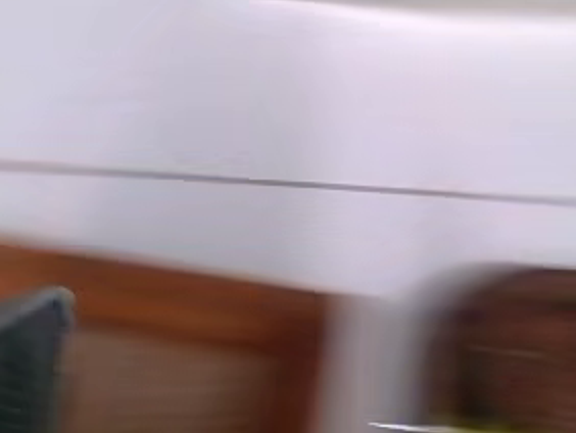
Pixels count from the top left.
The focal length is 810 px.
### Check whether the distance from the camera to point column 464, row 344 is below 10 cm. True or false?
False

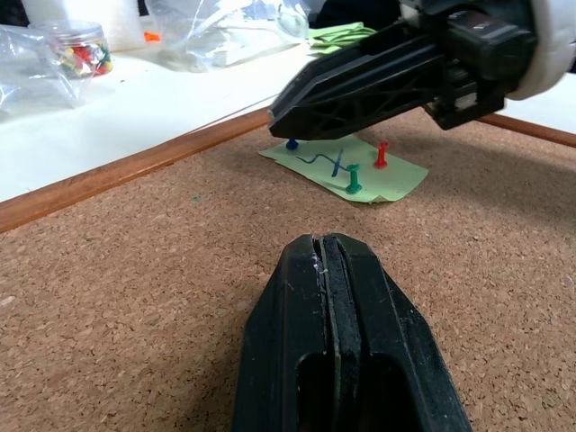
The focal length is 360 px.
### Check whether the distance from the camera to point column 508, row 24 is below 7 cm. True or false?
False

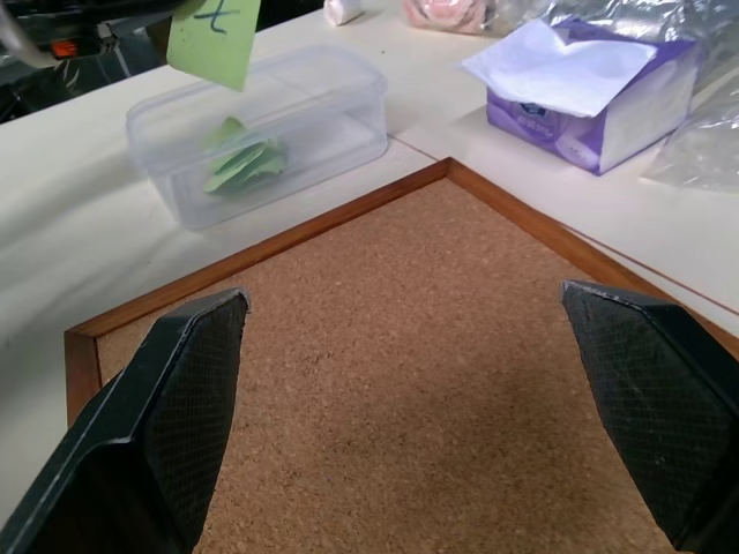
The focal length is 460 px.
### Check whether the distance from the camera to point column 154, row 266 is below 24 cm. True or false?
False

